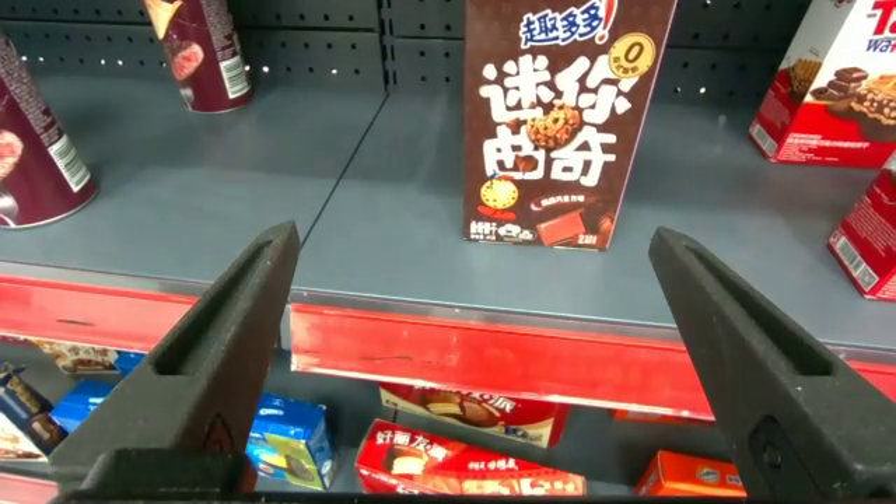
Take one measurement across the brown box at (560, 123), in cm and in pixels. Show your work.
Actual span ~ 8.3 cm
Edges: (464, 123), (641, 124)
Span in pixels = sqrt((641 - 464)**2 + (124 - 123)**2) = 177 px
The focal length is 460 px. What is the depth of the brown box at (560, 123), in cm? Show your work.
Depth = focal length * actual span / span in pixels = 460 * 8.3 / 177 = 21.6 cm
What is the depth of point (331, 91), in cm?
44.9
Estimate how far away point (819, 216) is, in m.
0.296
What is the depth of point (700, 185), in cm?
32.3
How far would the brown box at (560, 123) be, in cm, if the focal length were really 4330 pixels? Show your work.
Depth = focal length * actual span / span in pixels = 4330 * 8.3 / 177 = 203.0 cm
